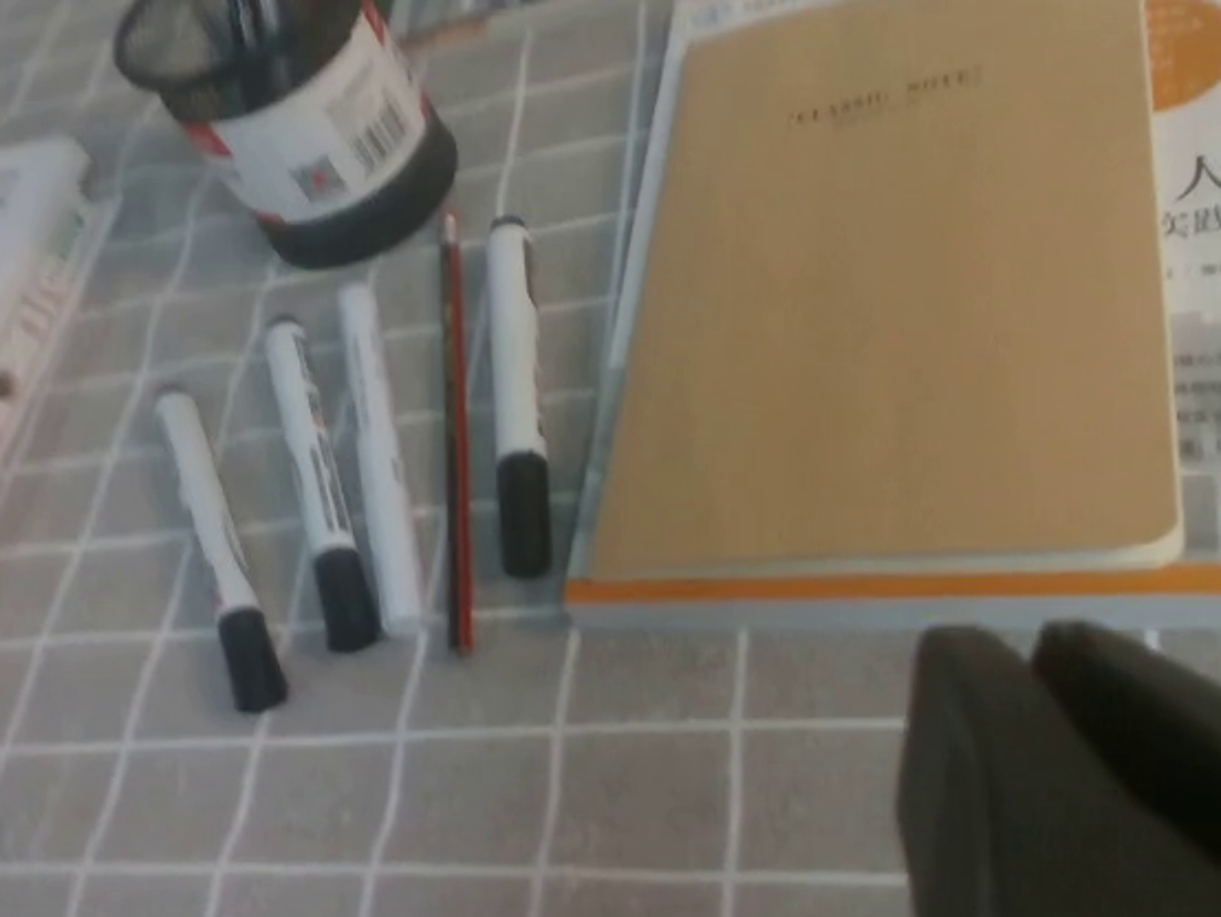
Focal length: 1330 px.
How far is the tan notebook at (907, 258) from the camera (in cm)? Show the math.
Real size ~ 14.5 cm
Edges: (632, 267), (1158, 250)
Size in the image = sqrt((1158 - 632)**2 + (267 - 250)**2) = 526 px
Distance from the camera = focal length * real size / size in the image = 1330 * 14.5 / 526 = 36.7 cm
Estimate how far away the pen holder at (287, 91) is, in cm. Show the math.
Real size ~ 7.7 cm
Edges: (212, 165), (382, 17)
Size in the image = sqrt((382 - 212)**2 + (165 - 17)**2) = 225 px
Distance from the camera = focal length * real size / size in the image = 1330 * 7.7 / 225 = 45.5 cm
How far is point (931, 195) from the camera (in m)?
0.367
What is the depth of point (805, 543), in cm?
32.6
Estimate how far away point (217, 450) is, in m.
0.467
